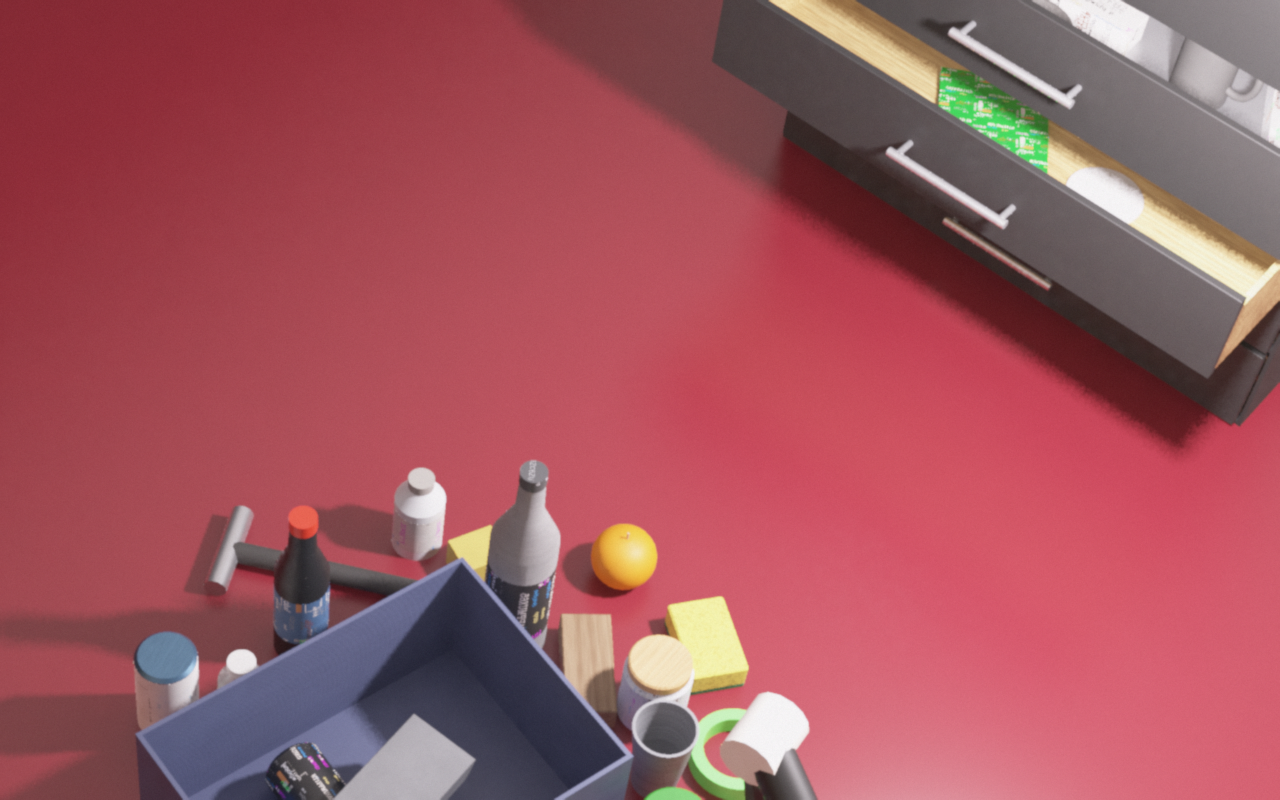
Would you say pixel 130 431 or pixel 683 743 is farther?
pixel 130 431

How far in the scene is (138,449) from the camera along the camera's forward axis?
289.0cm

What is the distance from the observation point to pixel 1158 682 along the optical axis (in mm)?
2848

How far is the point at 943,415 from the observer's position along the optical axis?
307.3 centimetres

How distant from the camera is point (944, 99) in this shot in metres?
3.01

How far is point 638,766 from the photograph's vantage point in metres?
2.62

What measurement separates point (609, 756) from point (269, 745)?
14.93 inches

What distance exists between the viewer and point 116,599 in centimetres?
275.2

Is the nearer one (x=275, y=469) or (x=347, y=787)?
(x=347, y=787)

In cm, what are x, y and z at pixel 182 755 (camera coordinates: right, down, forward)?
(-47.1, 36.6, 252.9)

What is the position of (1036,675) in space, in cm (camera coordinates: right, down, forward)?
(45.8, 31.8, 283.4)

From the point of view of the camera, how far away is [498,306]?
3.10m

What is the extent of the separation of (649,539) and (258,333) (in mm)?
577

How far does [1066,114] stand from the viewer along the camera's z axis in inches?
110.24

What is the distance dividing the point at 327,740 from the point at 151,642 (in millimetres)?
226

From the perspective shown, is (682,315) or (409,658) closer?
(409,658)

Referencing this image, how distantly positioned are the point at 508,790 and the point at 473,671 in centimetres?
15.3
